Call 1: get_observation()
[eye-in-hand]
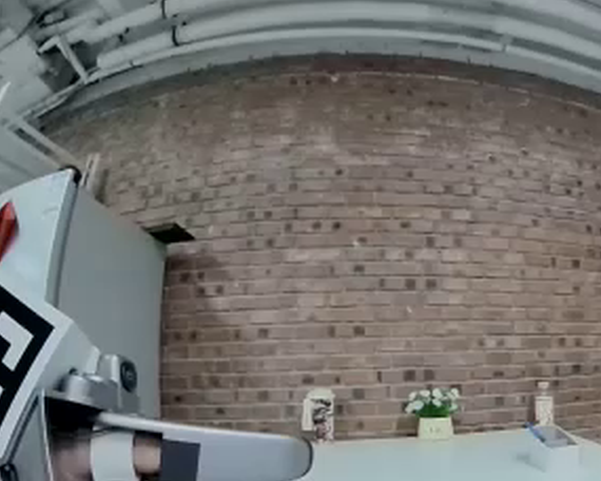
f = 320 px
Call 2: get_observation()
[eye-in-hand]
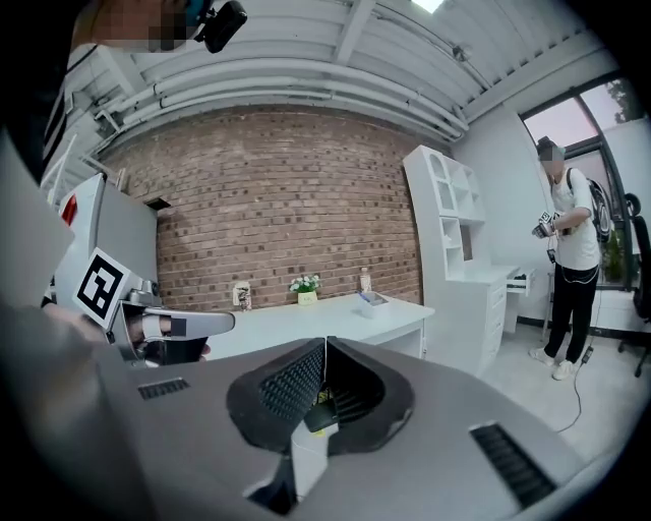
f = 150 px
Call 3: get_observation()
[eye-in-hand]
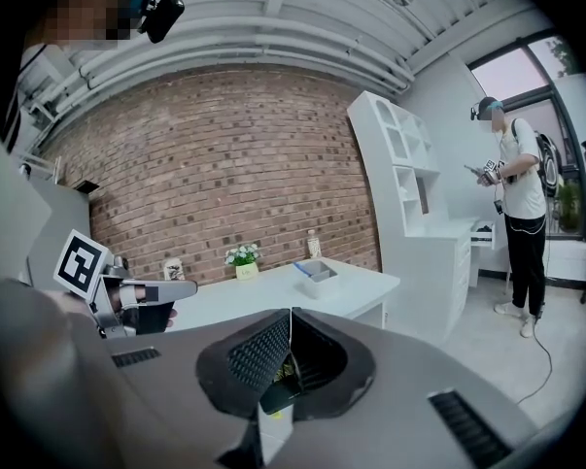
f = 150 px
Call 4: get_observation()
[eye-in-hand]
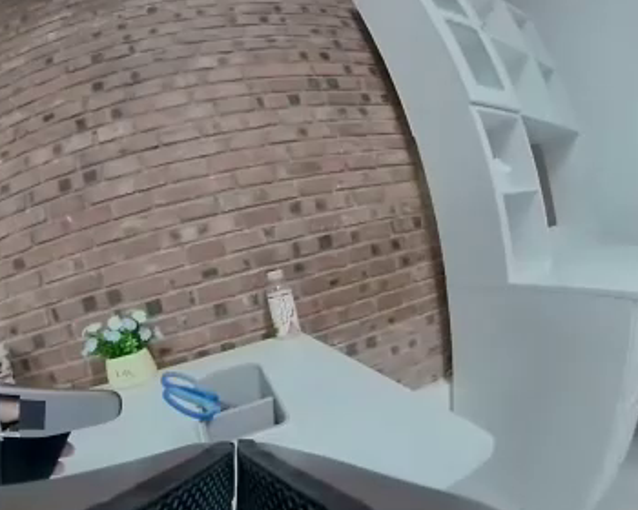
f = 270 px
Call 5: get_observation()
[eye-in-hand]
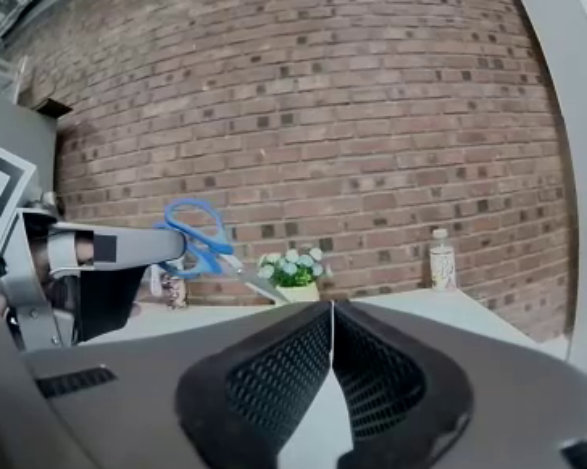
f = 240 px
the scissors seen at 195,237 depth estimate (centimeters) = 22.7
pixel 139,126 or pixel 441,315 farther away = pixel 139,126
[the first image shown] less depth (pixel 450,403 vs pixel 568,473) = pixel 568,473
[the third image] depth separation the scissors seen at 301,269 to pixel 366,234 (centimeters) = 67.2
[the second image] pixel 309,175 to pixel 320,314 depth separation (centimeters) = 33.6
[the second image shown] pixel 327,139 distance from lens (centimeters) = 112.6
